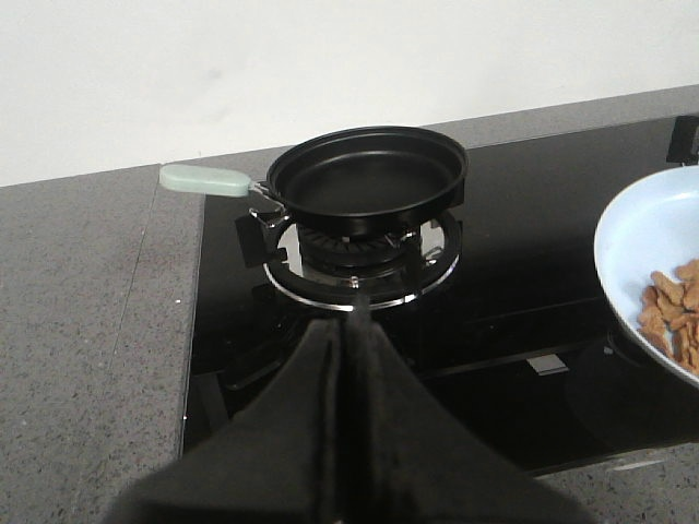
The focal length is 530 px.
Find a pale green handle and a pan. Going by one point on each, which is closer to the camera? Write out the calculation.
Pale green handle: at (178, 177), depth ~ 38.4 cm
Pan: at (363, 182), depth ~ 47.4 cm
Depths: 38.4 < 47.4
Closer to the camera: pale green handle
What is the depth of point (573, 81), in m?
0.745
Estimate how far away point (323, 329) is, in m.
0.111
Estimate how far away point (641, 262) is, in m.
0.361
